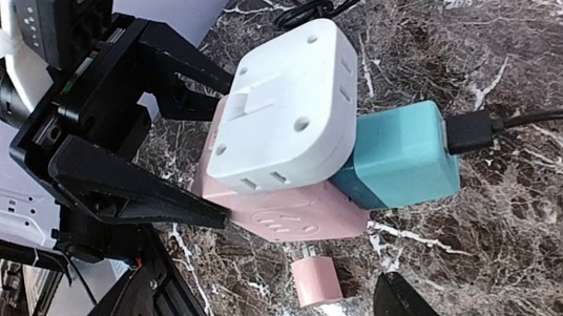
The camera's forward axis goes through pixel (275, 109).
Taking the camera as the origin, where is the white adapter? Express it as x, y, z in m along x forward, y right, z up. 0.121, 0.003, 0.004
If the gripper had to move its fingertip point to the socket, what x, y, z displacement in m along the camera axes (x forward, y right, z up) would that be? 0.055, 0.008, 0.005
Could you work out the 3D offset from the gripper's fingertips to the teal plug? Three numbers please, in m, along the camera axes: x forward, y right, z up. 0.024, 0.043, 0.036
